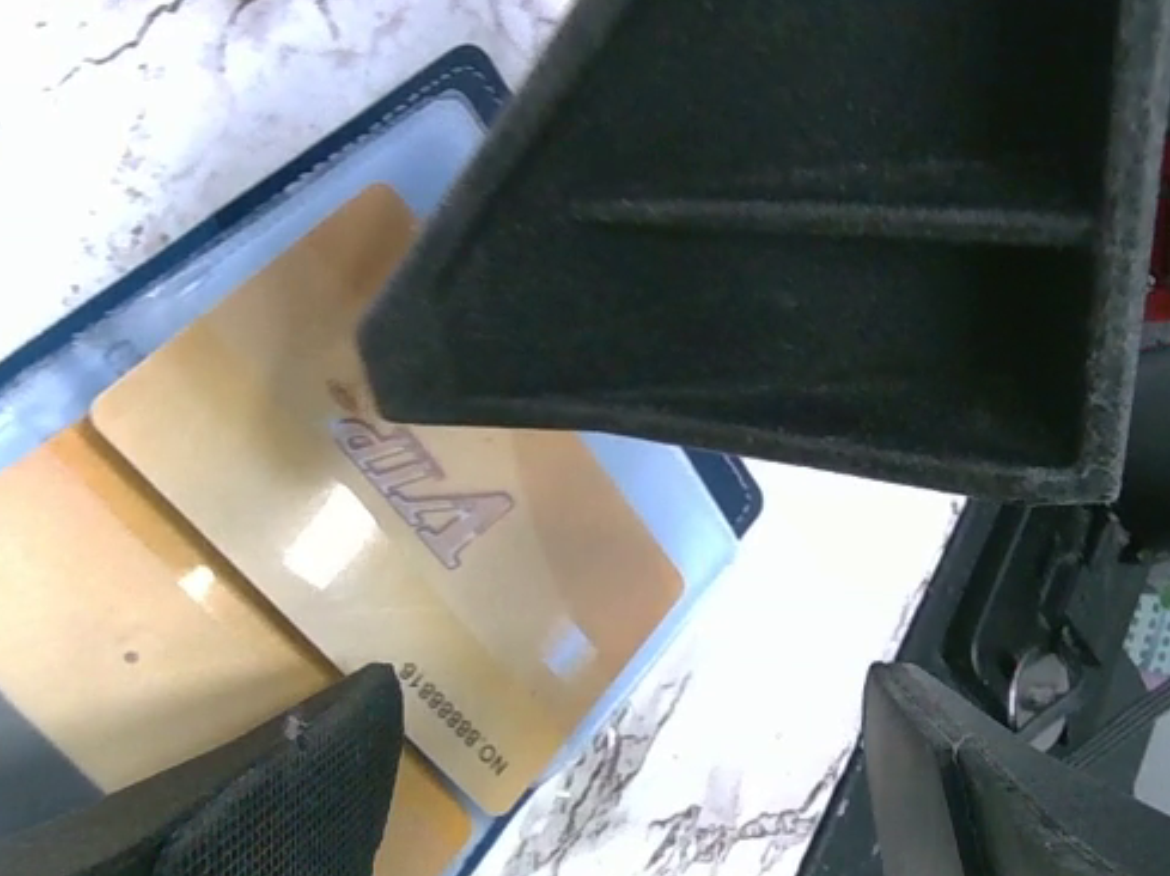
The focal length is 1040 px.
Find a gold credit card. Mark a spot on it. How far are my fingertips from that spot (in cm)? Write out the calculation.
Where the fingertips would meet: pixel (631, 686), depth ≈ 14.9 cm
Gold credit card: pixel (451, 549), depth ≈ 15.9 cm
Forward = object depth - fingertip depth = 15.9 - 14.9 = 1.0 cm
Right of the fingertips ≈ -2.8 cm
Down from the fingertips ≈ -2.0 cm
Total distance = √(forward² + right² + down²) = √(1.0² + (-2.8)² + (-2.0)²) = 3.6 cm
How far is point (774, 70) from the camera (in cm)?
8.7
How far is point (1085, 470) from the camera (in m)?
0.09
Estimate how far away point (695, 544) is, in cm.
19.5
